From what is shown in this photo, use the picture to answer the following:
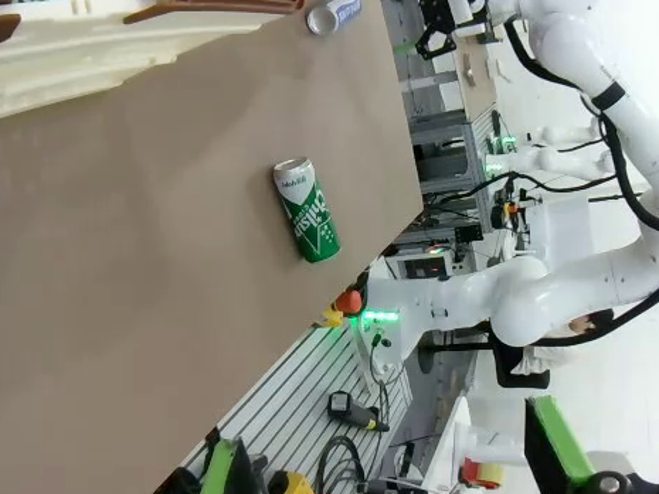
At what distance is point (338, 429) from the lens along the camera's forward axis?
3.375 feet

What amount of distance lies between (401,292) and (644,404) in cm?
346.6

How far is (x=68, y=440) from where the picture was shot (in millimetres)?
354

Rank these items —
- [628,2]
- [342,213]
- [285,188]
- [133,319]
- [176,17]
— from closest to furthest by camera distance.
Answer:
[176,17] < [133,319] < [285,188] < [342,213] < [628,2]

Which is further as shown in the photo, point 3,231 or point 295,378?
point 295,378

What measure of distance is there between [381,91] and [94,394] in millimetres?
818

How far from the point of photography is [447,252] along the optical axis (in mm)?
3865

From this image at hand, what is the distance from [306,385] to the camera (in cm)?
93.9

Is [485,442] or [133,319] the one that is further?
[485,442]

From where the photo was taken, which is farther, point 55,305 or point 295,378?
point 295,378

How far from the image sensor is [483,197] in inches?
122.27

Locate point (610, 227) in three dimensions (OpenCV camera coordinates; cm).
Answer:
(235.4, -20.2, 386.6)

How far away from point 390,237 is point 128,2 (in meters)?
0.840

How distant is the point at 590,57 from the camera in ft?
2.119

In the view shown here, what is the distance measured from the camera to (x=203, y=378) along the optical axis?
1.662ft

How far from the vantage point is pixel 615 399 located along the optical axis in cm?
361.7

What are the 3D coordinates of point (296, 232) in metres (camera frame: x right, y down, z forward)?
(-0.043, -0.019, 0.671)

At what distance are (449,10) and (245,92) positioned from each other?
33.3 cm

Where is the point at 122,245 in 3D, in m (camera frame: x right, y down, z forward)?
(-0.183, -0.003, 0.427)

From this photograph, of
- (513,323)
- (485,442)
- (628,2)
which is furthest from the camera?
(628,2)

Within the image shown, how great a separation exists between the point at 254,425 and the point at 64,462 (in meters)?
0.466

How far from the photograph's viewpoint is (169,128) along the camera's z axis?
0.482 meters

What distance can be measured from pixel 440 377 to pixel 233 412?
380.4 cm
